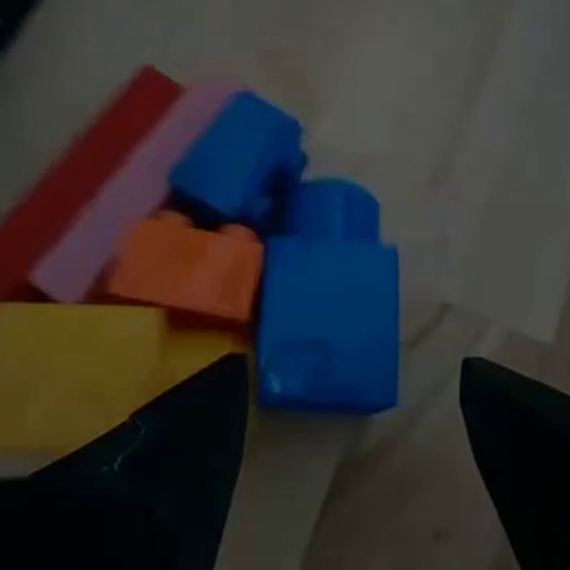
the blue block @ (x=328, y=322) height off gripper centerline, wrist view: 0.01 m up
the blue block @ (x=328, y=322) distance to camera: 0.11 m
